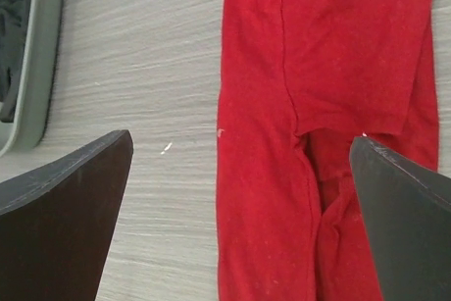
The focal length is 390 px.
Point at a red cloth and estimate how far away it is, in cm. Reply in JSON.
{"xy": [327, 51], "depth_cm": 40.4}
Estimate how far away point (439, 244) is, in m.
0.081
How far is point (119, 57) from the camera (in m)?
0.577
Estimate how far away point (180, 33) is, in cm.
52.1
